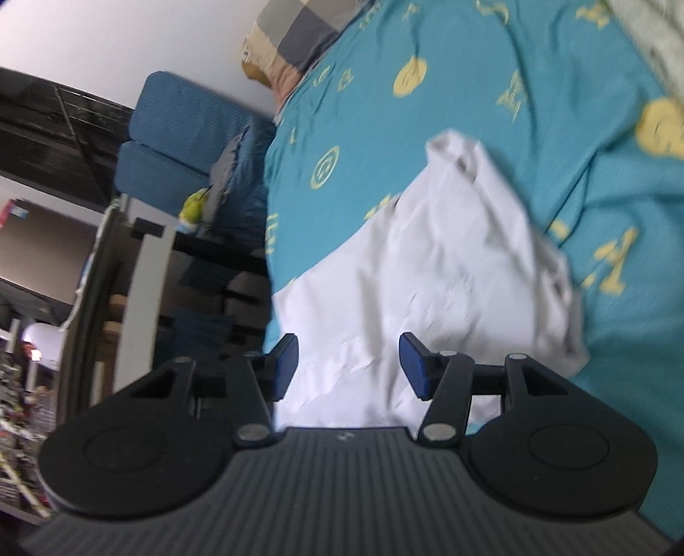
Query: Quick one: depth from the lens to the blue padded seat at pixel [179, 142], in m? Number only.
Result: 1.193
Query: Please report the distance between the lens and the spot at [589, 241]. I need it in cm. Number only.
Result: 16.6
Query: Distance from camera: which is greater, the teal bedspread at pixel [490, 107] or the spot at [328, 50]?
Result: spot at [328, 50]
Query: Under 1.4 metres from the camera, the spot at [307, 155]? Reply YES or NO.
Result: YES
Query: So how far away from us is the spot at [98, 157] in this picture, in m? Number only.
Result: 1.312
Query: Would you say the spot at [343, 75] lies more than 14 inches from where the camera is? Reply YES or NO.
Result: YES
